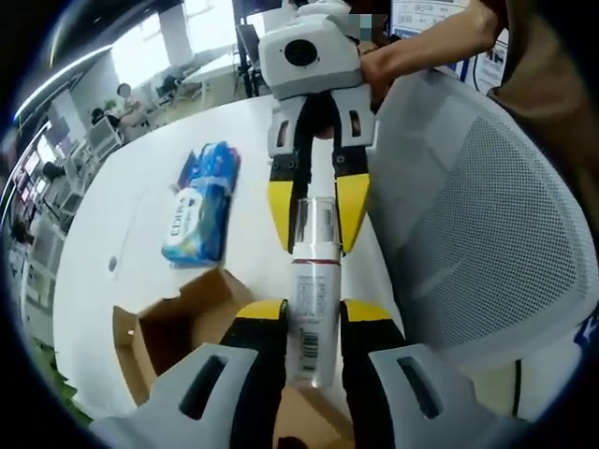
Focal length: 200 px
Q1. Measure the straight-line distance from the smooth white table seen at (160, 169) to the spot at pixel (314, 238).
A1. 0.598 m or so.

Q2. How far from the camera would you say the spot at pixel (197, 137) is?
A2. Roughly 0.550 m.

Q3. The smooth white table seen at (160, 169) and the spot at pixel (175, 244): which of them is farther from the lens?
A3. Probably the smooth white table seen at (160, 169).

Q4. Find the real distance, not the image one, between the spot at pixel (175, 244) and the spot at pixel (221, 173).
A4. I get 0.168 m.

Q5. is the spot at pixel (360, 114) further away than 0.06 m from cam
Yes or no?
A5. Yes

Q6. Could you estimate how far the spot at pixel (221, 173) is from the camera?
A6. Close to 0.358 m.

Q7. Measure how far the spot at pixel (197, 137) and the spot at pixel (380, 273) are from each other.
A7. About 0.651 m.

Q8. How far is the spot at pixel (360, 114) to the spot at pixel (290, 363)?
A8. About 0.170 m.

